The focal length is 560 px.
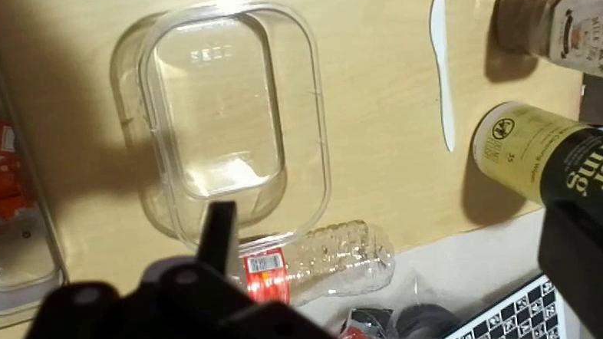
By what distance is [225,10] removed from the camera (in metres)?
0.454

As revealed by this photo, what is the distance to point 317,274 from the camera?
1.758ft

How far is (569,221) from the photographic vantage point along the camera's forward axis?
0.147 metres

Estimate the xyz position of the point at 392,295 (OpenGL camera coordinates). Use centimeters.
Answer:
(9.8, -13.6, -61.0)

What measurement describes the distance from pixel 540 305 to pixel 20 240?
1.849 feet

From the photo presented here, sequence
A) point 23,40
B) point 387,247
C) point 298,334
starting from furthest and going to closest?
point 387,247 > point 23,40 > point 298,334

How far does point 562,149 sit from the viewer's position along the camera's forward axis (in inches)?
19.22

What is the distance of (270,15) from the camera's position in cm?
46.9

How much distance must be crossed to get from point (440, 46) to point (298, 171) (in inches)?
7.04

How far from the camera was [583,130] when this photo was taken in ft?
1.627

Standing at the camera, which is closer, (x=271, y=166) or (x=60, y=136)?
(x=60, y=136)

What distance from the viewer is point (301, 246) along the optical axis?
544mm

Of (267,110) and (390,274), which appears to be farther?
(390,274)

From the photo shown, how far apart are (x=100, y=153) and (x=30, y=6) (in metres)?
0.124

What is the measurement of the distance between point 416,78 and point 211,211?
0.421m

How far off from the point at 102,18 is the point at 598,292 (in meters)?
0.395

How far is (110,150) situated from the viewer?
46.3cm

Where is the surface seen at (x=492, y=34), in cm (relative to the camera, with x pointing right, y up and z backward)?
(18.4, 13.0, -54.8)

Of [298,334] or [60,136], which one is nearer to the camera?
[298,334]

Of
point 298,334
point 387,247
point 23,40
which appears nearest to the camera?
point 298,334

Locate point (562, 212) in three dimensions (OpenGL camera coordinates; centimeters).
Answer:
(6.9, -1.1, -15.2)

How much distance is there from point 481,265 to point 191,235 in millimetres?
335

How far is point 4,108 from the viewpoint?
42.5 centimetres
